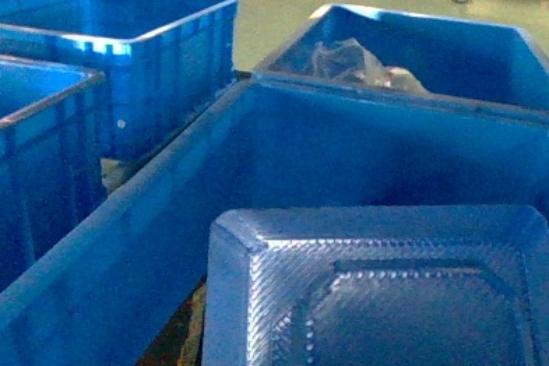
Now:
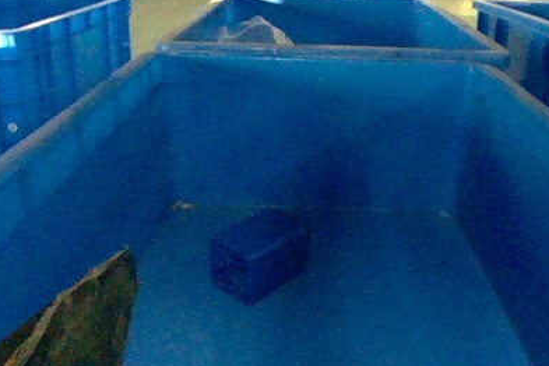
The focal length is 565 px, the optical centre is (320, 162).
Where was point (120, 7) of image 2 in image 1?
[227, 11]
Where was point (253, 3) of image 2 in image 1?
[351, 18]
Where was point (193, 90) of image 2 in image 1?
[280, 120]
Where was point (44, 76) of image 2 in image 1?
[152, 80]
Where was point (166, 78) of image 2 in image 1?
[258, 107]
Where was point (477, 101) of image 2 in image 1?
out of view
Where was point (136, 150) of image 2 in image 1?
[222, 175]
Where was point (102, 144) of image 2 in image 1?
[193, 177]
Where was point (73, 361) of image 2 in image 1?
on the gripper
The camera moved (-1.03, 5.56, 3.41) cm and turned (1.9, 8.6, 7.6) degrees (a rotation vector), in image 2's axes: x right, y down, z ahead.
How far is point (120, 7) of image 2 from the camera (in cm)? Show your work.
In image 1: (227, 11)
Lens distortion: small
Without the rotation = (227, 11) rotated by (-1.9, -8.6, -7.6) degrees = (119, 45)
Parallax in y = 45 - 7 = 38 px
Pixels from centre = 45 - 162 = -117 px
Depth = (focal length * move down - pixels from centre * move ahead) / parallax = (565 * 5.56 - (-117) * 3.41) / 38 = (3141.4 - (-398.97)) / 38 = 3540.37 / 38 = 93.2 cm
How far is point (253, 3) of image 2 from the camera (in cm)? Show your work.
In image 1: (351, 18)
Lens distortion: small
Without the rotation = (351, 18) rotated by (-1.9, -8.6, -7.6) degrees = (248, 40)
Parallax in y = 40 - 3 = 37 px
Pixels from centre = 40 - 162 = -122 px
Depth = (focal length * move down - pixels from centre * move ahead) / parallax = (565 * 5.56 - (-122) * 3.41) / 37 = (3141.4 - (-416.02)) / 37 = 3557.42 / 37 = 96.1 cm
